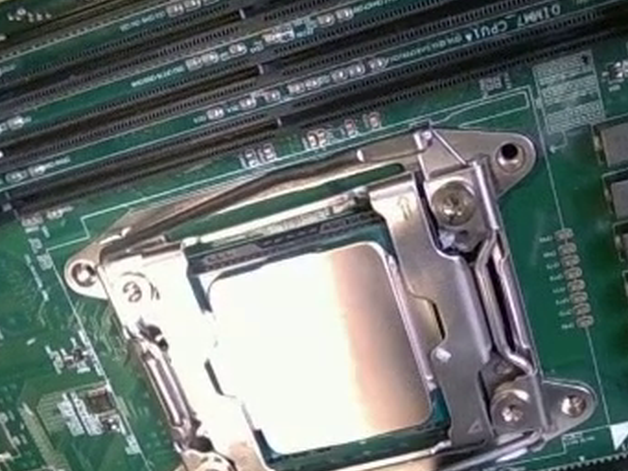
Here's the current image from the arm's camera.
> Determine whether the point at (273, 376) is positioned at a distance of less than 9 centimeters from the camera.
No
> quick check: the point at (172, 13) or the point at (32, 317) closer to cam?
point at (172, 13)
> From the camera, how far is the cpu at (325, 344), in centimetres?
15.0
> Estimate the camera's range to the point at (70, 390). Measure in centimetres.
17.5
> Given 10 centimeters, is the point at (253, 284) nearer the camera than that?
No
